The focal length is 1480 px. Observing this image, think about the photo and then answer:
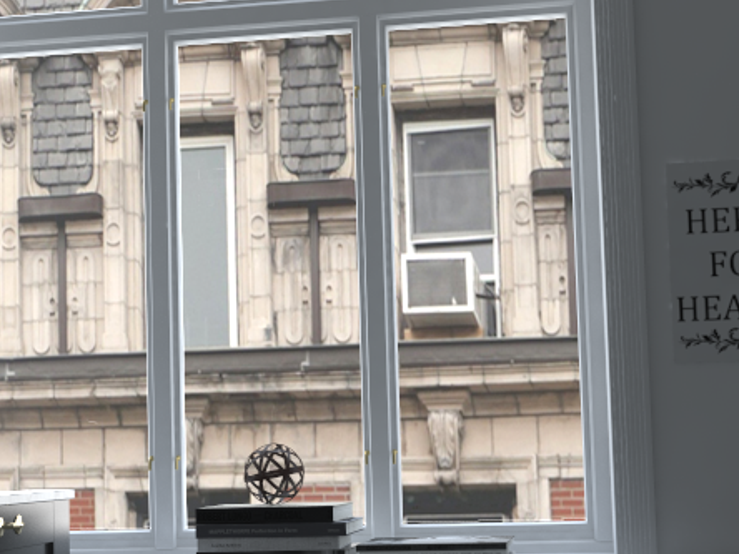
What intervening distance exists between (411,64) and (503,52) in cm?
24

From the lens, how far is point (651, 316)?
11.1 ft

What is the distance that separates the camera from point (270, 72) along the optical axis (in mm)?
3934

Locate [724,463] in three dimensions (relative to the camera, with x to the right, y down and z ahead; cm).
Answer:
(80, 42, 331)

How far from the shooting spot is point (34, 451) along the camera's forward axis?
12.8 feet

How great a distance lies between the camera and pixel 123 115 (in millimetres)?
3977

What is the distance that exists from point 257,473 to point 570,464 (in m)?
0.80

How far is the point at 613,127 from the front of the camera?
3435mm

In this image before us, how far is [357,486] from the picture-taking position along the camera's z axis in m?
3.78

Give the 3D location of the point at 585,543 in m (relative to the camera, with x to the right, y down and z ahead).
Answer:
(0.53, 0.66, 3.64)

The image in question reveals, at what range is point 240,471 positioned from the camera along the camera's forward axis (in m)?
3.82

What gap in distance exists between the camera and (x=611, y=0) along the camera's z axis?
3.47m

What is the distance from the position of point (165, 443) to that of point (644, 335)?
1.28 m

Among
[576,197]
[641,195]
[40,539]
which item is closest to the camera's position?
[40,539]

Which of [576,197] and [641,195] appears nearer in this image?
[641,195]

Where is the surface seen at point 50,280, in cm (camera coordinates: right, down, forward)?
(-86, 1, 396)

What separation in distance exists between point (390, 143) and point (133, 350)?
34.2 inches

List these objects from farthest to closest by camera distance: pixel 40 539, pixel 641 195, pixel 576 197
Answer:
pixel 576 197 → pixel 641 195 → pixel 40 539

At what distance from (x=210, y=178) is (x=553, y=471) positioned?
1.18 m

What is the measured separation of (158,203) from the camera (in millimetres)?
3897

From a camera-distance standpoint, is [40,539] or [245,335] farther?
[245,335]

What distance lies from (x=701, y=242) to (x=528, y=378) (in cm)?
61

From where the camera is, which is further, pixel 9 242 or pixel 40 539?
pixel 9 242
